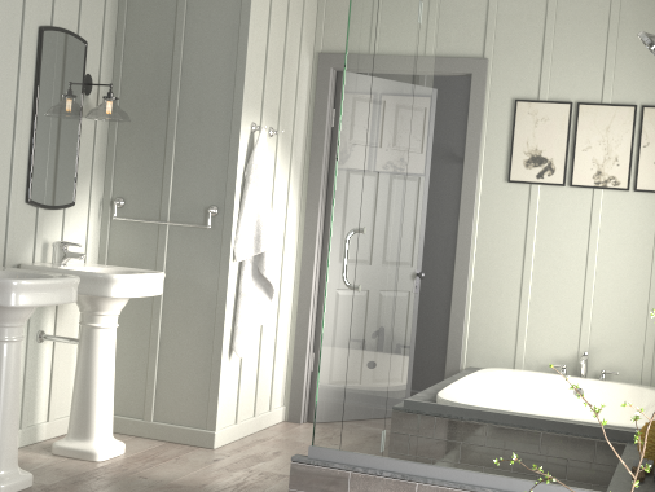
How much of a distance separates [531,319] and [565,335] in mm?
112

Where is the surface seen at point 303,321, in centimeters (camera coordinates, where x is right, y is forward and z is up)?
(-14, 677, -45)

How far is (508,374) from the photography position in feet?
11.6

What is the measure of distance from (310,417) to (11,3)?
3.04 m

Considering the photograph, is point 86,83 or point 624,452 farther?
point 86,83

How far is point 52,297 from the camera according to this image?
4.63m

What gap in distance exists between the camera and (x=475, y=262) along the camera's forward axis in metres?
3.56

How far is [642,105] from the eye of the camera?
3.41m

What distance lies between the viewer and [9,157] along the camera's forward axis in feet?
17.1

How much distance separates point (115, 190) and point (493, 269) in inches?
118

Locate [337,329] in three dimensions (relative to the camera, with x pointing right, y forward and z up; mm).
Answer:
(30, 3707, -270)

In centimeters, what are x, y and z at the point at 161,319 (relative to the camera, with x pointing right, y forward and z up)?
(-87, 596, -38)

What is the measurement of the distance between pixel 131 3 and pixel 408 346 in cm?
315

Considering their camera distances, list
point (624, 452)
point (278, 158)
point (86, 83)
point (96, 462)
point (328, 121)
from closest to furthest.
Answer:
1. point (624, 452)
2. point (96, 462)
3. point (86, 83)
4. point (278, 158)
5. point (328, 121)

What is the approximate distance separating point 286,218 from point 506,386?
3.19 m

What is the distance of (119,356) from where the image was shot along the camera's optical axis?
19.8ft

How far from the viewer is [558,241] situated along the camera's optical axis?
349 centimetres

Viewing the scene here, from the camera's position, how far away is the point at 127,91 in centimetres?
603

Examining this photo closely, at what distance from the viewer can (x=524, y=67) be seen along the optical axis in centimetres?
352

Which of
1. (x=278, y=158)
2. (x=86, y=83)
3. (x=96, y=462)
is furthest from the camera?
(x=278, y=158)

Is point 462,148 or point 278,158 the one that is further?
point 278,158

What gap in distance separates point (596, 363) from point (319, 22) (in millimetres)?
3799

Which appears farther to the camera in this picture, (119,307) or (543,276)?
(119,307)
